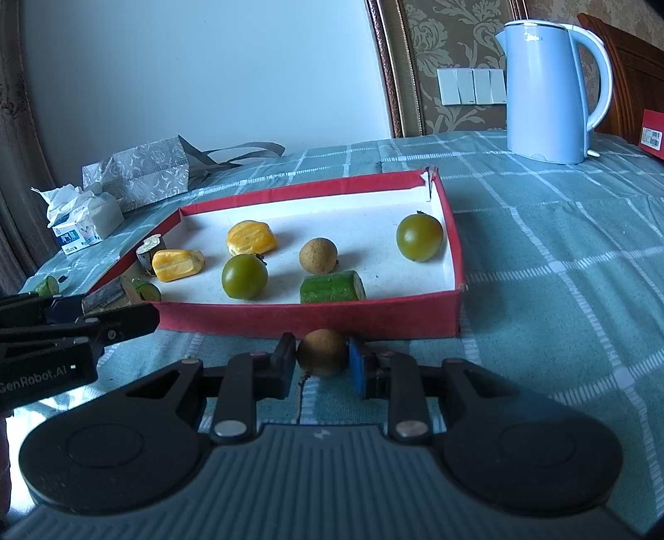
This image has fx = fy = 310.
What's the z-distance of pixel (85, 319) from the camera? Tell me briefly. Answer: From the lens, pixel (85, 319) is about 0.12 metres away.
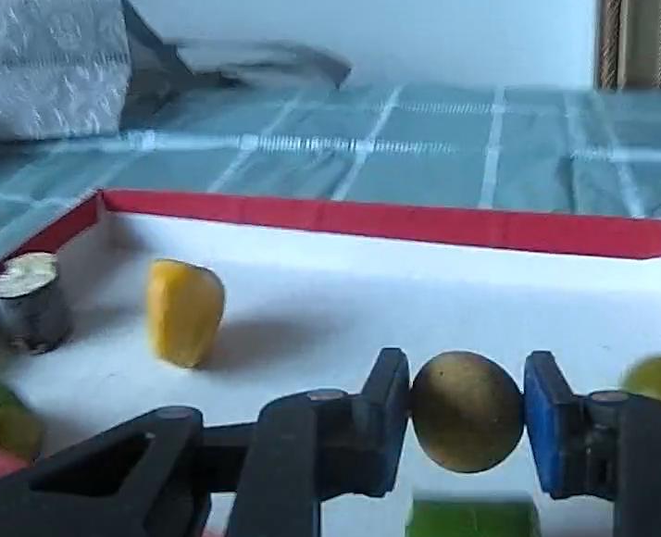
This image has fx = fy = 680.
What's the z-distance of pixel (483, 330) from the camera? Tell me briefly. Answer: From the lens, pixel (483, 330) is about 0.28 metres away.
